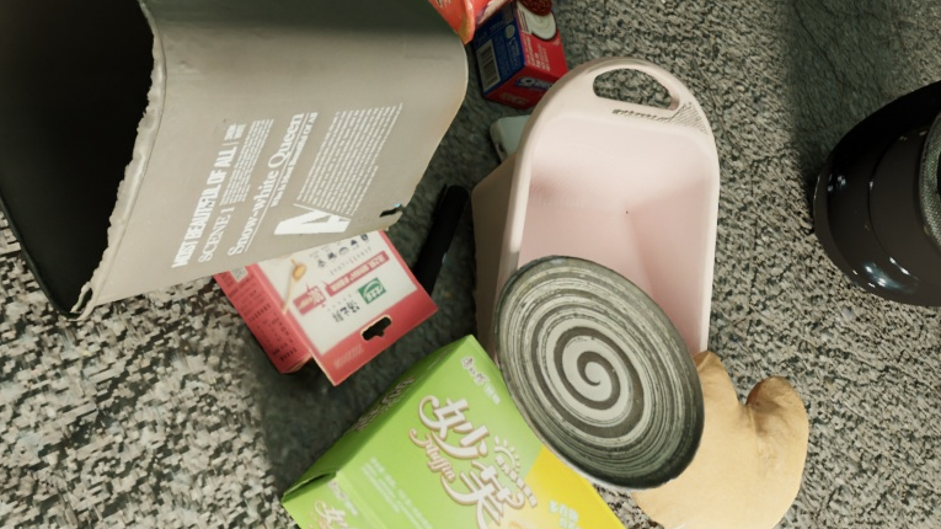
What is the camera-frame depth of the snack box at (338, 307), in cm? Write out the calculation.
Edges: (257, 342), (395, 246)
Actual size across the line of sight ≈ 11.1 cm
Size in the image = √((395 − 257)² + (342 − 246)²) = 168 px
Focal length ≈ 1130 px
Distance from the camera = focal length × actual size ÷ size in the image = 1130 × 11.1 ÷ 168 = 74.7 cm
